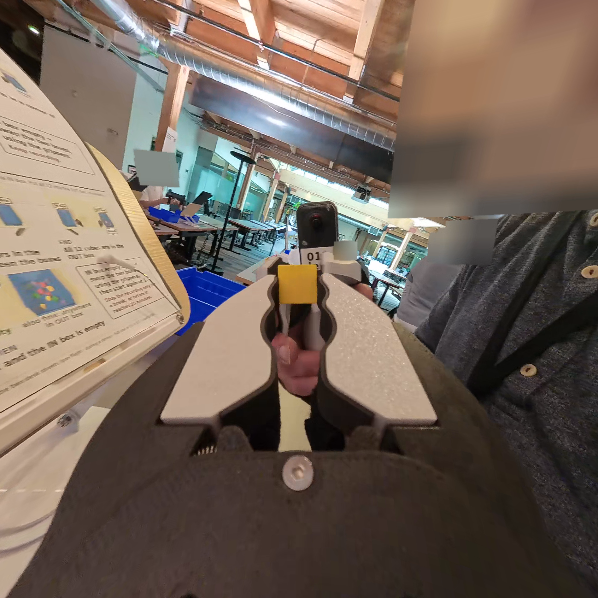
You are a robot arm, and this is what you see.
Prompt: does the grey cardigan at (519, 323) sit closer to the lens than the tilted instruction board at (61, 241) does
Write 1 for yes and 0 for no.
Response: 0

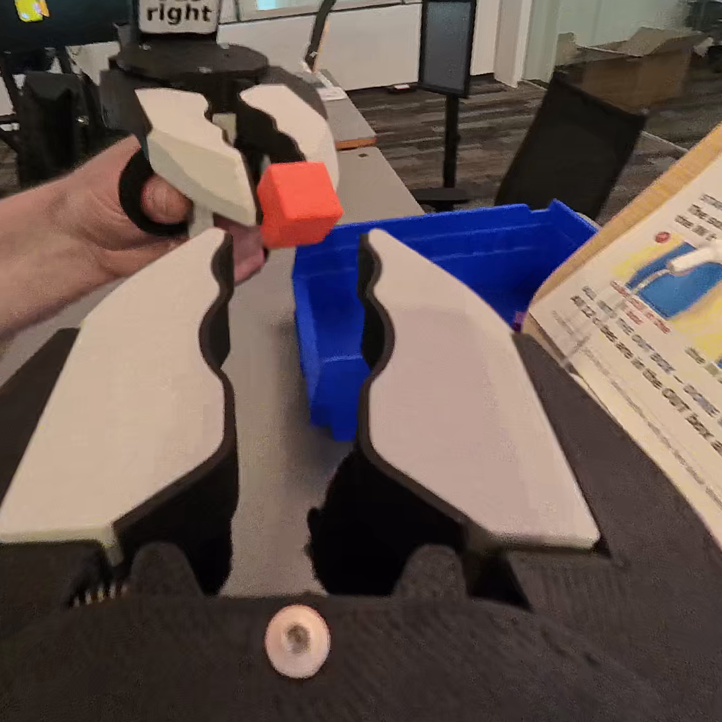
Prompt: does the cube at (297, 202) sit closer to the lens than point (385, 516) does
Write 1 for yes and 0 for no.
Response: 0

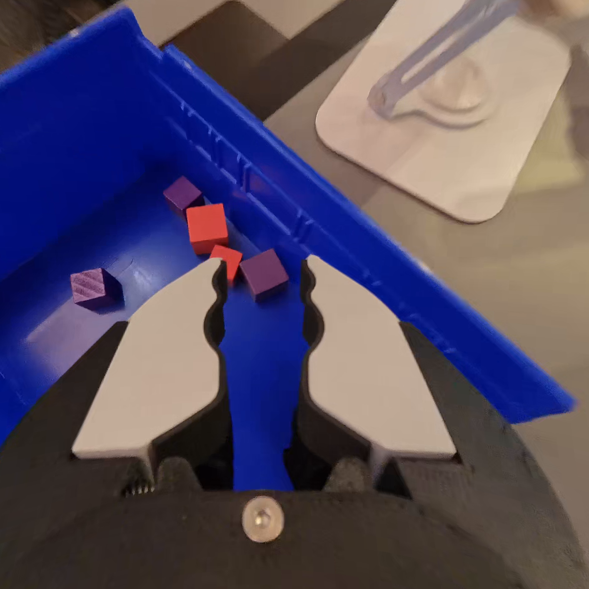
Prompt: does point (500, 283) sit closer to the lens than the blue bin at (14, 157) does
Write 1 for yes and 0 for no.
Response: 0

